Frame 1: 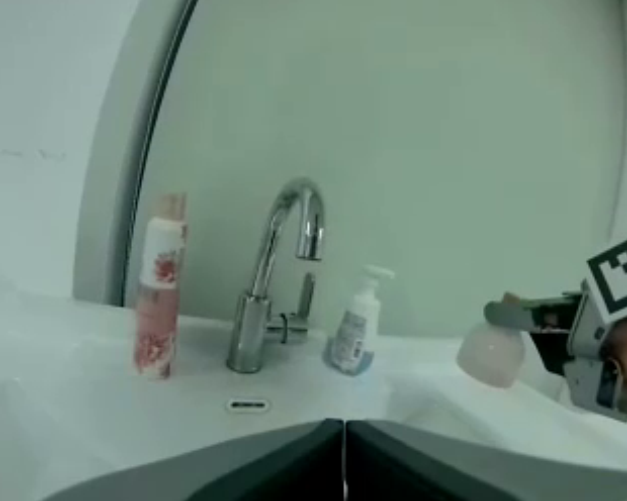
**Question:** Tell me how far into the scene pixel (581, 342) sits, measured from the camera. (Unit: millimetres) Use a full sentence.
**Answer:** Relative to the camera, pixel (581, 342) sits at a depth of 193 millimeters.

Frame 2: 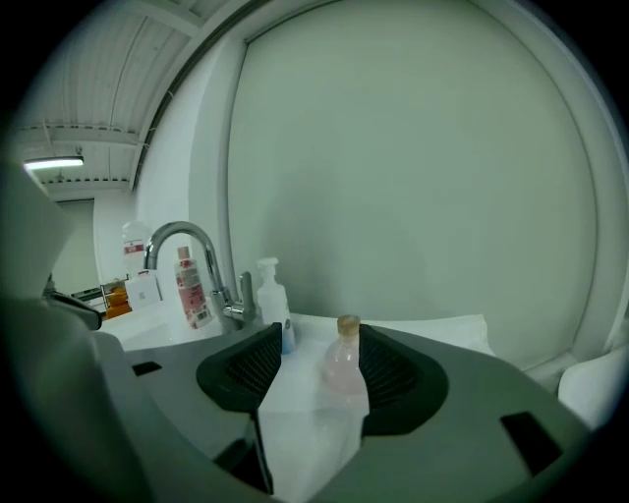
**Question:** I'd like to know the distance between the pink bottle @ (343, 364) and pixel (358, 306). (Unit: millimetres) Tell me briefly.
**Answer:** From the pink bottle @ (343, 364) to pixel (358, 306) it is 223 millimeters.

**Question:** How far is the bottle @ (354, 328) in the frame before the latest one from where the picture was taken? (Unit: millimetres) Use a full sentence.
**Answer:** The picture puts the bottle @ (354, 328) in the frame before the latest one at a depth of 428 millimeters.

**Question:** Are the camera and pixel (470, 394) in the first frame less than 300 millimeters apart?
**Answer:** no

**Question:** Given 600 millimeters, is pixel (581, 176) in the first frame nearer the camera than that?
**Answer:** no

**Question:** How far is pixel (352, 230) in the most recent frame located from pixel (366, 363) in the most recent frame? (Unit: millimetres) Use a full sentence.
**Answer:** A string stretched from pixel (352, 230) in the most recent frame to pixel (366, 363) in the most recent frame would measure 317 millimeters.

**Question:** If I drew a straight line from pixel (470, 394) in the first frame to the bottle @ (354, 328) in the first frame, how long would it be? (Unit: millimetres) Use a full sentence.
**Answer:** The actual distance between pixel (470, 394) in the first frame and the bottle @ (354, 328) in the first frame is close to 258 millimeters.

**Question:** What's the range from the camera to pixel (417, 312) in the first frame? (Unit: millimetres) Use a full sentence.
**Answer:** The depth of pixel (417, 312) in the first frame is 711 millimeters.

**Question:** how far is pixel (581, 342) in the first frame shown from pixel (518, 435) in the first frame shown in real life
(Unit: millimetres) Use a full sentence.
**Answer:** The distance of pixel (518, 435) in the first frame shown from pixel (581, 342) in the first frame shown is about 252 millimeters.

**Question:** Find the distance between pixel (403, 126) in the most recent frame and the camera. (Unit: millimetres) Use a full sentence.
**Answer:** Along the camera's viewing axis, pixel (403, 126) in the most recent frame is 280 millimeters out.

